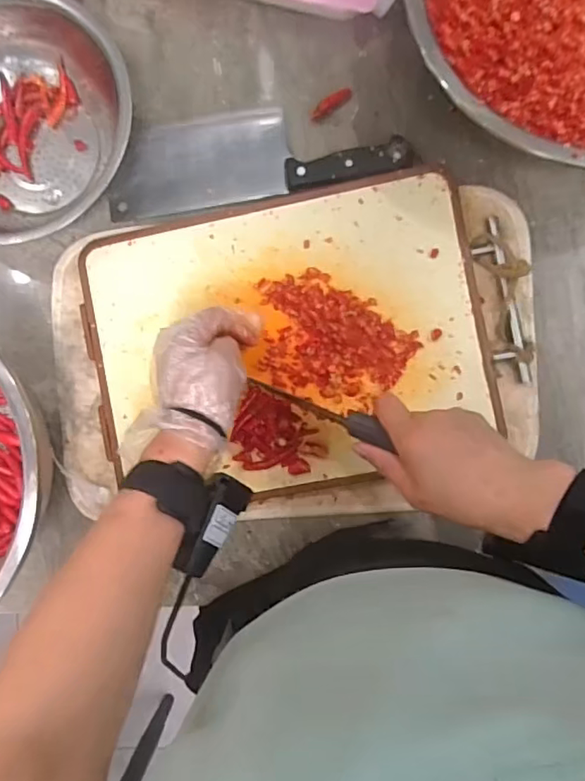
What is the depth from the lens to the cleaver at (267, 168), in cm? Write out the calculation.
Edge pixels: (107, 198), (405, 139)
Real size parallel to the image plane ≈ 27.9 cm
Size in the image = √((405 − 107)² + (198 − 139)²) = 304 px
Focal length ≈ 560 px
Distance from the camera = focal length × real size / size in the image = 560 × 27.9 / 304 = 51.4 cm
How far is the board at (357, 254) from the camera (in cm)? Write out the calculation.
Edge pixels: (96, 375), (479, 296)
Real size parallel to the image plane ≈ 35.0 cm
Size in the image = √((479 − 96)² + (375 − 296)²) = 391 px
Distance from the camera = focal length × real size / size in the image = 560 × 35.0 / 391 = 50.1 cm
